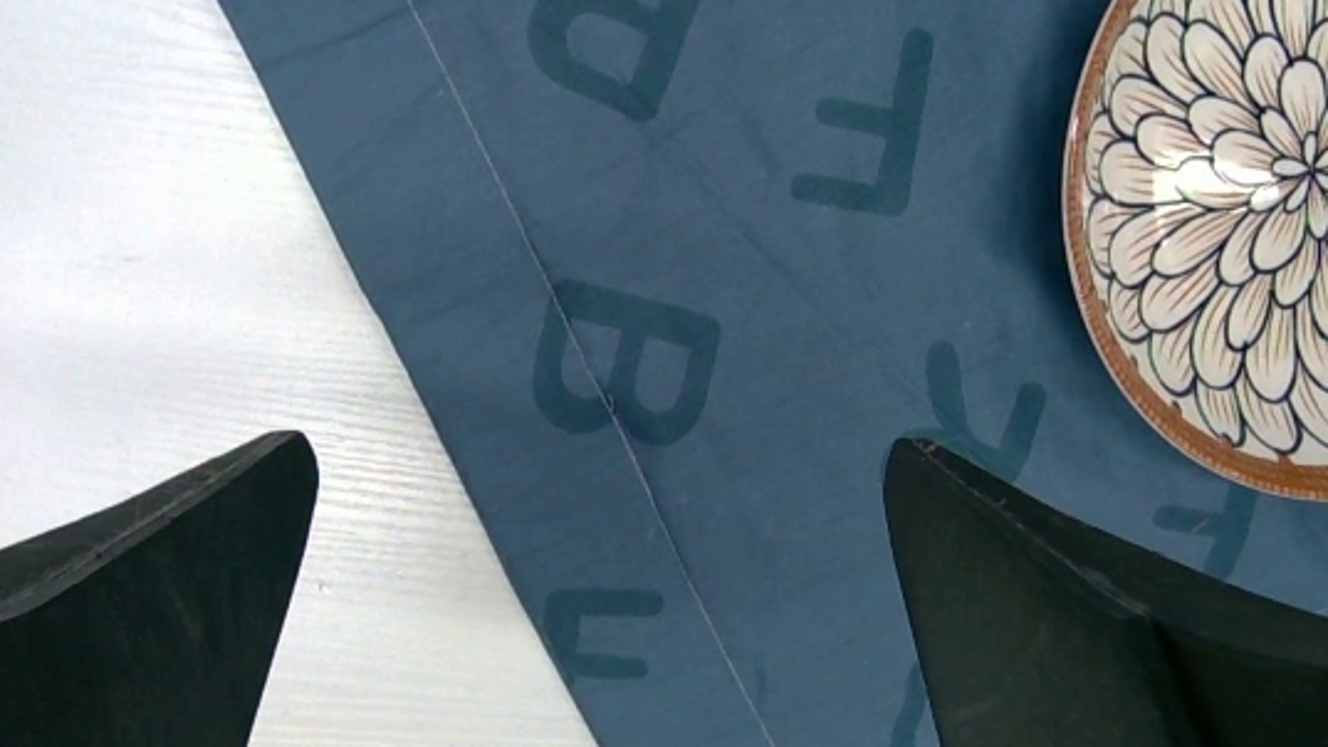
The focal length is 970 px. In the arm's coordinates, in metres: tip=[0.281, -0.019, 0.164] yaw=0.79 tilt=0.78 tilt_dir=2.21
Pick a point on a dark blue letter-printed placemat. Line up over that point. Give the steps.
Dark blue letter-printed placemat: at (671, 100)
Going straight down, the gripper lands at: (546, 345)
Offset right in the picture: about 0.037 m
Offset up in the picture: about 0.073 m
Picture right, in the arm's axes = (cos(yaw), sin(yaw)) = (cos(0.79), sin(0.79)) = (0.704, 0.710)
Picture up, in the arm's axes = (-sin(yaw), cos(yaw)) = (-0.710, 0.704)
Move = offset right * picture right + offset up * picture up = 0.037 * (0.704, 0.710) + 0.073 * (-0.710, 0.704) = (-0.026, 0.078) m
New position = tip + move = (0.281, -0.019) + (-0.026, 0.078) = (0.255, 0.059) m
Length of the move = sqrt((-0.026)^2 + 0.078^2) = 0.082 m
Lined up before moving (within 0.02 m)? 0.082 >= 0.02, so no
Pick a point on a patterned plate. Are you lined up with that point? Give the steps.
Patterned plate: at (1252, 154)
Going straight down, the gripper lands at: (546, 345)
Offset right in the picture: about 0.223 m
Offset up in the picture: about 0.060 m
Picture right, in the arm's axes = (cos(yaw), sin(yaw)) = (cos(0.79), sin(0.79)) = (0.704, 0.710)
Picture up, in the arm's axes = (-sin(yaw), cos(yaw)) = (-0.710, 0.704)
Move = offset right * picture right + offset up * picture up = 0.223 * (0.704, 0.710) + 0.060 * (-0.710, 0.704) = (0.114, 0.201) m
New position = tip + move = (0.281, -0.019) + (0.114, 0.201) = (0.395, 0.182) m
Length of the move = sqrt(0.114^2 + 0.201^2) = 0.231 m
Lined up (within 0.02 m)? 0.231 >= 0.02, so no
